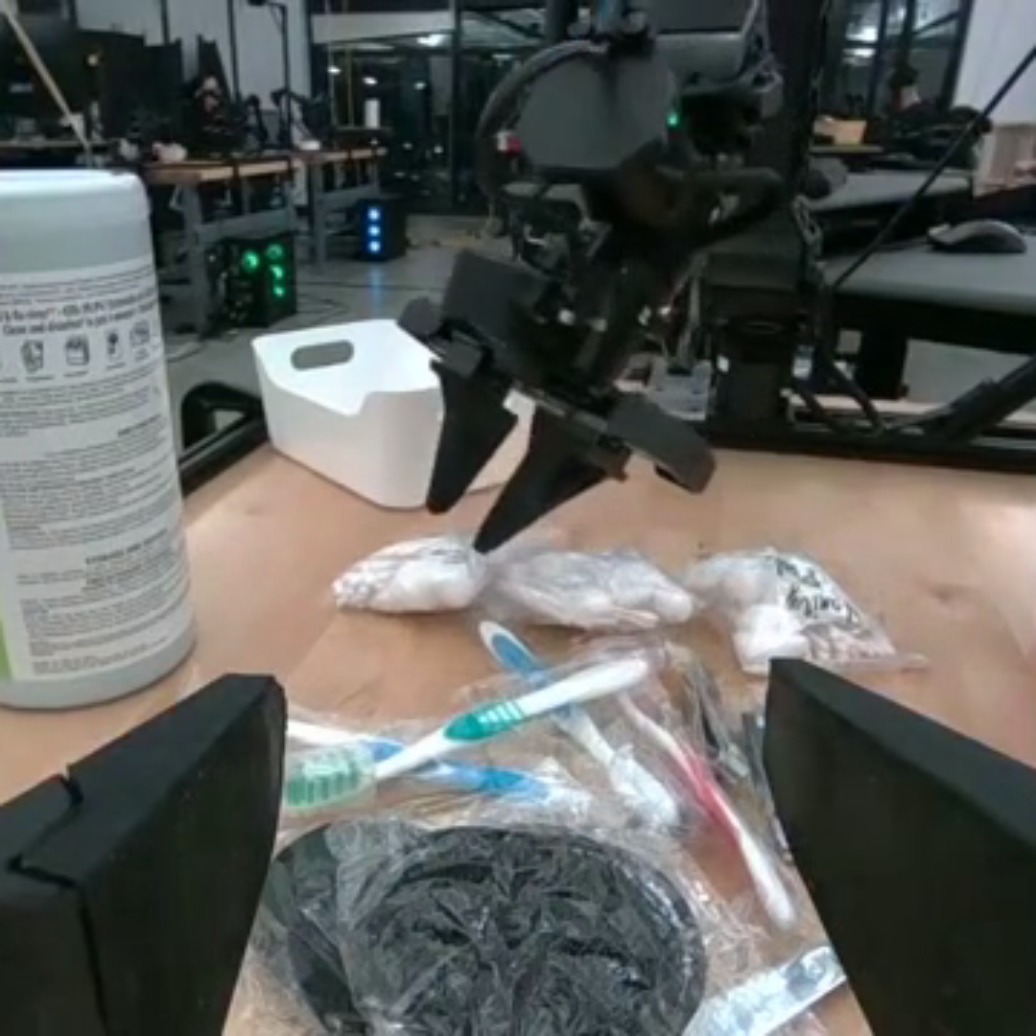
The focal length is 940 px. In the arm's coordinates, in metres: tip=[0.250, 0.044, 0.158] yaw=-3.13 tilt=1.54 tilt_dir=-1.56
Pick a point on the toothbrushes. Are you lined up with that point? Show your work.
Toothbrushes: at (502, 715)
Spot straight below the gripper: below the image
Offset right in the image ≈ 0.014 m
Offset up in the image ≈ 0.216 m
Image right, in the arm's axes = (cos(yaw), sin(yaw)) = (cos(-3.13), sin(-3.13)) = (-1.000, -0.012)
Image up, in the arm's axes = (-sin(yaw), cos(yaw)) = (0.012, -1.000)
Move = offset right × image right + offset up × image up = 0.014 × (-1.000, -0.012) + 0.216 × (0.012, -1.000) = (-0.011, -0.216) m
Goal = tip + move = (0.250, 0.044) + (-0.011, -0.216) = (0.239, -0.172) m
Distance to move = √((-0.011)² + (-0.216)²) = 0.216 m
Lined up (within 0.02 m)? 0.216 ≥ 0.02, so no
